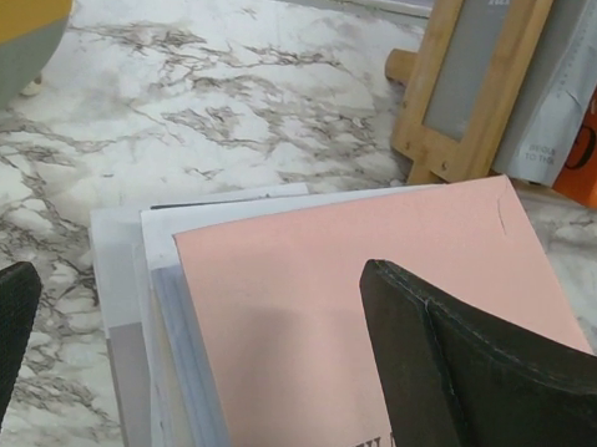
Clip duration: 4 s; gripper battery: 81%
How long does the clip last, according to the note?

4 seconds

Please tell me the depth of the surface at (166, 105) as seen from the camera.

0.478 m

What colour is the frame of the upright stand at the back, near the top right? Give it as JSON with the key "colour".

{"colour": "light brown"}

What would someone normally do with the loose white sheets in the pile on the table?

Write or print on them

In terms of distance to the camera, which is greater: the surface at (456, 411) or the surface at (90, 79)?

The surface at (90, 79)

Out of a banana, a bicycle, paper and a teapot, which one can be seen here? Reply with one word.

Paper

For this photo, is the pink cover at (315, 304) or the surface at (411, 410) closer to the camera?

The surface at (411, 410)

